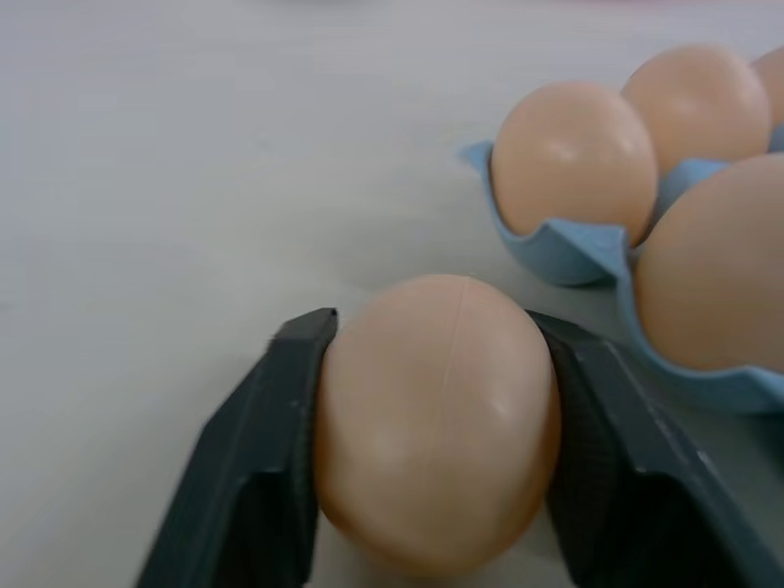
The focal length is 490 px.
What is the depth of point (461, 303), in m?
0.08
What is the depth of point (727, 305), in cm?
7.7
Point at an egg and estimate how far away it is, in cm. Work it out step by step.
Location: (572, 158)
Edges: (491, 154), (655, 165)
Span in pixels = sqrt((655 - 491)^2 + (165 - 154)^2) = 164 px
Actual span: about 3.7 cm
Depth = focal length * actual span / span in pixels = 490 * 3.7 / 164 = 11.1 cm
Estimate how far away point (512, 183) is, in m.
0.11
